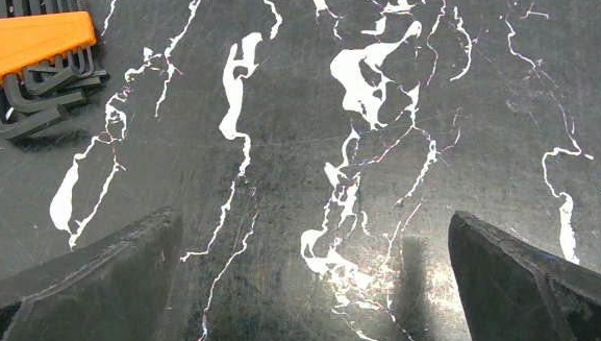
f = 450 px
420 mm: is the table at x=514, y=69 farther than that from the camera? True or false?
false

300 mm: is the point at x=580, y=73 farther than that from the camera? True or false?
false

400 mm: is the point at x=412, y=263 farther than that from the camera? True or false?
false

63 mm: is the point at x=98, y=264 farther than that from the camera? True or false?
true

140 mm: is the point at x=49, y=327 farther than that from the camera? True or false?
false

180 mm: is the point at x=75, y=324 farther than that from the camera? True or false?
false

